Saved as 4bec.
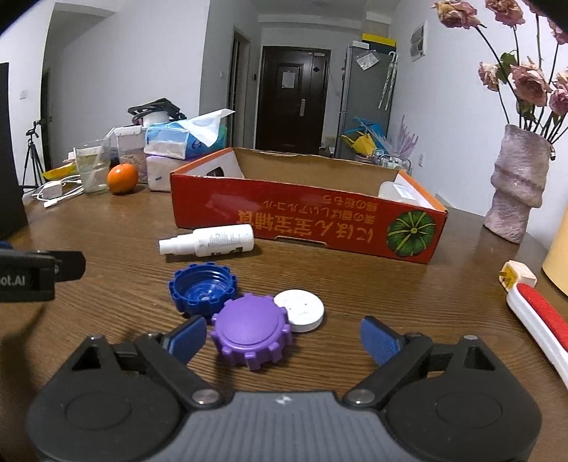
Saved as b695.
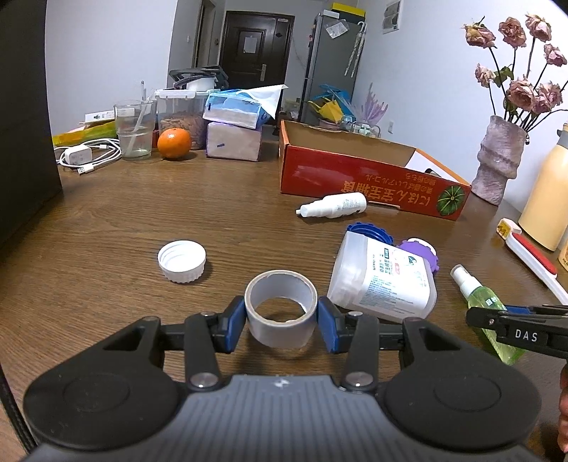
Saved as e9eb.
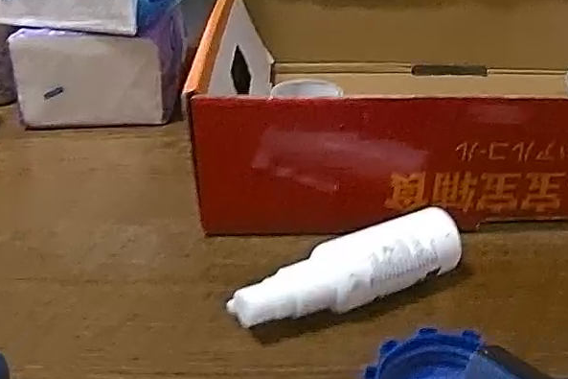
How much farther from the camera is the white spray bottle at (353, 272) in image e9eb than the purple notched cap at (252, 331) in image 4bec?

11.6 centimetres.

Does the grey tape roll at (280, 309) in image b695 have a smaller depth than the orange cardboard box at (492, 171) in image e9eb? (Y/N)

Y.

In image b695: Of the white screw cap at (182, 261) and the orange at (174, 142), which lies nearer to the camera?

The white screw cap.

